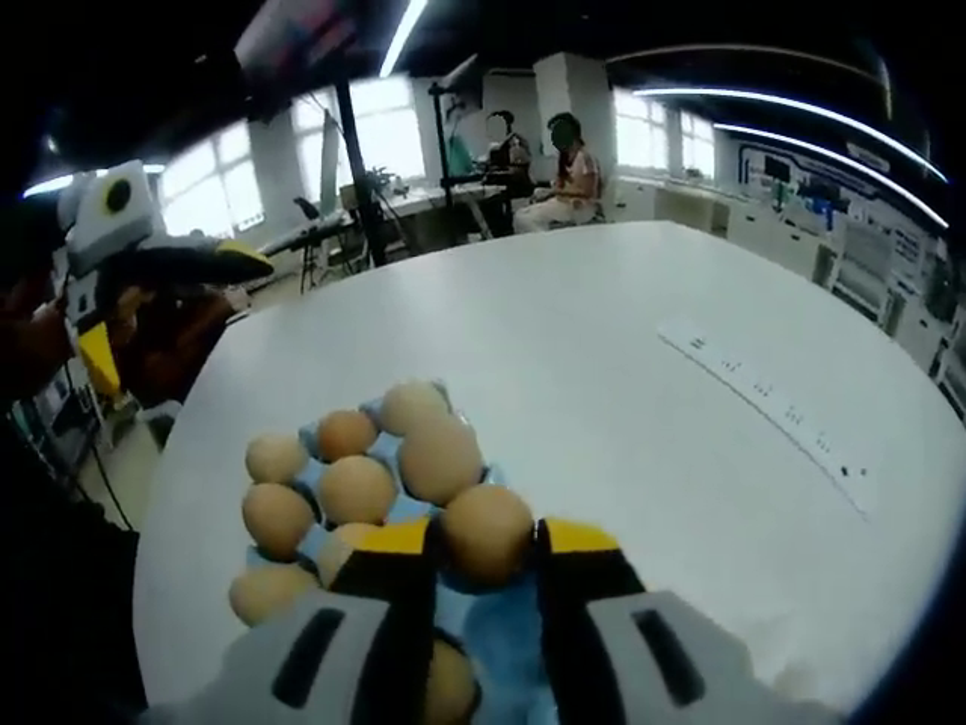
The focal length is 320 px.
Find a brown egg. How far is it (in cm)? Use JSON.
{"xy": [441, 459], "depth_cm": 13.8}
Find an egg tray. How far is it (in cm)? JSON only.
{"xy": [494, 626], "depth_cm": 9.0}
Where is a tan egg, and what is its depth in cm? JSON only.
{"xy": [356, 490], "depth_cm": 12.1}
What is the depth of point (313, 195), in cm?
321.4
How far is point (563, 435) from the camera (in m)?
0.201
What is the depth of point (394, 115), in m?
2.950
